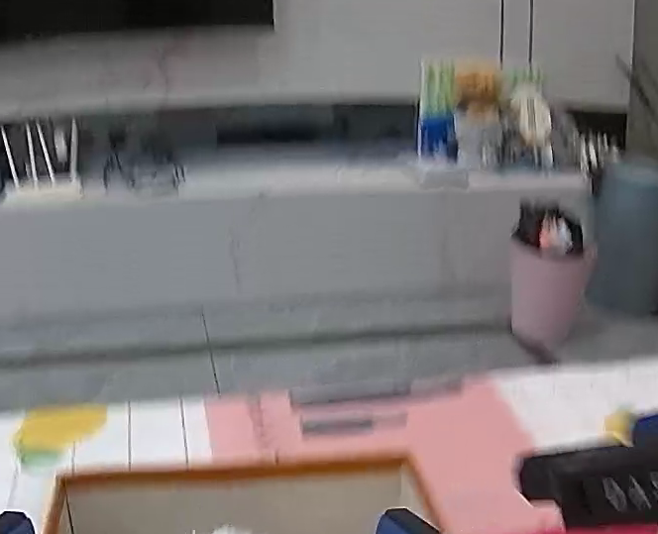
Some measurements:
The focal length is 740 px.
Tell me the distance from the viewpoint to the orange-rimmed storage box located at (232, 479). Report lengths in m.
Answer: 0.43 m
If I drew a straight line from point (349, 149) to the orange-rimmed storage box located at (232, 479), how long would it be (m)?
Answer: 1.76 m
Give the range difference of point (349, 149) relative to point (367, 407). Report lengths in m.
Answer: 1.44 m
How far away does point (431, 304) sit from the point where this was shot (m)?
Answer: 1.97 m
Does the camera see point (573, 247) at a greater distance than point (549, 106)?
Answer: no
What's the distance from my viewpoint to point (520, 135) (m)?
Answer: 2.10 m
